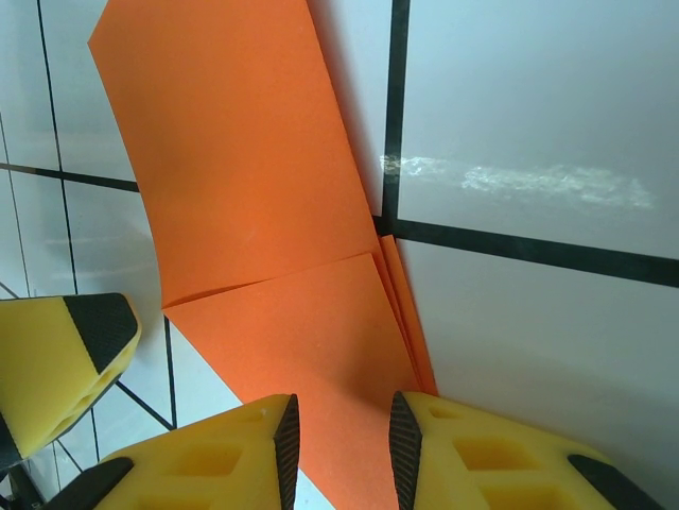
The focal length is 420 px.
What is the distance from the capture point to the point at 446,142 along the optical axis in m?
0.077

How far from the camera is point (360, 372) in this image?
97 mm

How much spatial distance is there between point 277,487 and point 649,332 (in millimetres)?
66

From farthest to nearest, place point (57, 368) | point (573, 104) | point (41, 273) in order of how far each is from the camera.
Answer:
point (41, 273), point (57, 368), point (573, 104)

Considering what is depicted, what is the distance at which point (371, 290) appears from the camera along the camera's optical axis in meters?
0.092

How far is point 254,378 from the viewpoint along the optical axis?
0.127m

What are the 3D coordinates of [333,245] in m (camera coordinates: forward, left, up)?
(0.097, 0.001, 0.003)

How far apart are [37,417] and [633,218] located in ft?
0.579

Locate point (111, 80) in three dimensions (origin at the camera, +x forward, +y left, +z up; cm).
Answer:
(15.1, 8.3, 6.5)

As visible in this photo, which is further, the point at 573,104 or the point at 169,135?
the point at 169,135

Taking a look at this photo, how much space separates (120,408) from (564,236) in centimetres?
22.4

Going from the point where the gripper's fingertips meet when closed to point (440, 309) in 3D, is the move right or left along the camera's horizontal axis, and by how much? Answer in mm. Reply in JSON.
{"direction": "right", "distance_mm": 18}

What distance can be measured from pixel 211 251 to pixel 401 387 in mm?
73

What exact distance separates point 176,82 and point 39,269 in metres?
0.212

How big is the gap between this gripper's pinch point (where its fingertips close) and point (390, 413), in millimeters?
9

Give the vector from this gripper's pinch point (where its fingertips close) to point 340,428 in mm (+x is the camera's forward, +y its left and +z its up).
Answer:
(12, 2, -8)

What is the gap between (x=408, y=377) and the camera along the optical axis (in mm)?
89

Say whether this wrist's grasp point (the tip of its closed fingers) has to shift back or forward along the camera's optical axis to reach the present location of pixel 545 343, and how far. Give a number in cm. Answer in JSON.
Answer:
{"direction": "back", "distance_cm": 2.2}

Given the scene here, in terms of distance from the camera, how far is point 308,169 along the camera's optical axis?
9.8 centimetres

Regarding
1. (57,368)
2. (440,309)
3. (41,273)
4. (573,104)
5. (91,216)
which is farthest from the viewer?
(41,273)

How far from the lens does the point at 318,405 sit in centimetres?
10.8

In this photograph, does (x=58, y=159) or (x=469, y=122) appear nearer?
(x=469, y=122)

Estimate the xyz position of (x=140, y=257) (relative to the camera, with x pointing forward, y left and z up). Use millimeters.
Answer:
(168, 80, 1)

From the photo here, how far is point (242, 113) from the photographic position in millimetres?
109

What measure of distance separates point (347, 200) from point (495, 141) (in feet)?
0.109

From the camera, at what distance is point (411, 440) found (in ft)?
0.254

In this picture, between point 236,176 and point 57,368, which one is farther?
point 57,368
